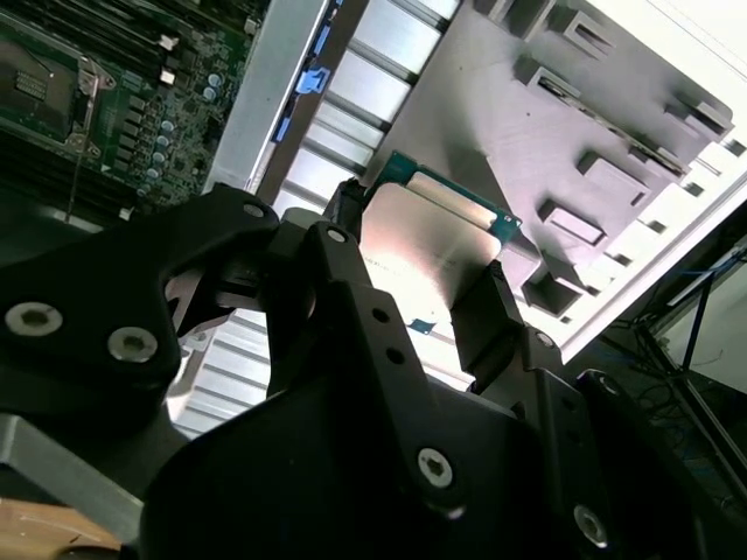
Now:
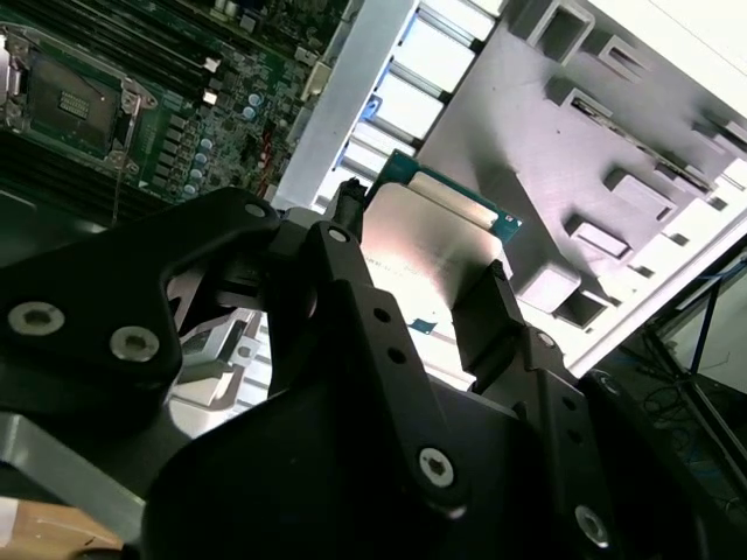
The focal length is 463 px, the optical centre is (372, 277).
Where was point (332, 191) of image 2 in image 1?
[300, 177]
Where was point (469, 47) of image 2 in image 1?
[435, 26]
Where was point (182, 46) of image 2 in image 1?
[137, 23]
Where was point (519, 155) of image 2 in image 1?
[490, 138]
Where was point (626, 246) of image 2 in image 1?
[601, 233]
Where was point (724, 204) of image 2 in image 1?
[700, 190]
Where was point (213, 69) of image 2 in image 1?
[169, 47]
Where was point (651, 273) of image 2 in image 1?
[629, 261]
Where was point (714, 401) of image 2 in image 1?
[708, 399]
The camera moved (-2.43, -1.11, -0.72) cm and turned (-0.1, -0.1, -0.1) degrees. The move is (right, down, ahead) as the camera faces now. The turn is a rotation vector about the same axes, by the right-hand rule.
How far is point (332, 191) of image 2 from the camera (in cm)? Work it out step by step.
In image 1: (300, 177)
Lens distortion: small
With the camera's turn undone = (300, 177) rotated by (0.1, 0.1, 0.1) degrees = (301, 176)
Parallax in x = 301 - 332 = -31 px
Pixels from centre = 301 - 372 = -71 px
Depth = (focal length · move right - pixels from centre · move ahead) / parallax = (463 · (-2.43) - (-71) · (-0.72)) / (-31) = (-1125.09 - 51.12) / (-31) = -1176.21 / (-31) = 37.9 cm
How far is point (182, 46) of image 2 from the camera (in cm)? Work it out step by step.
In image 1: (137, 23)
Lens distortion: small
With the camera's turn undone = (137, 23) rotated by (0.1, 0.1, 0.1) degrees = (138, 22)
Parallax in x = 138 - 182 = -44 px
Pixels from centre = 138 - 372 = -234 px
Depth = (focal length · move right - pixels from centre · move ahead) / parallax = (463 · (-2.43) - (-234) · (-0.72)) / (-44) = (-1125.09 - 168.48) / (-44) = -1293.57 / (-44) = 29.4 cm
